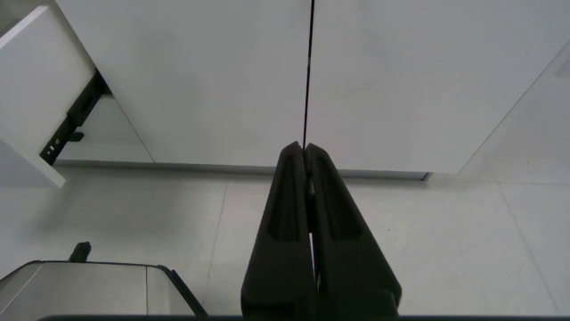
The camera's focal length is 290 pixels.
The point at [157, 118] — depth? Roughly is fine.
23 inches.
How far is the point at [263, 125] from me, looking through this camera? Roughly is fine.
23 inches.
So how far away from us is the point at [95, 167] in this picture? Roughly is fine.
33 inches.
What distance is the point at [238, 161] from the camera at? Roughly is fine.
27 inches.
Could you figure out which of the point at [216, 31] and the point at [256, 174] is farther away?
The point at [256, 174].
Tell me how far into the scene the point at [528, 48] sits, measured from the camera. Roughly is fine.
17 inches.
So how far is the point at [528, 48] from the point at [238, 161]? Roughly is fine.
22 inches.
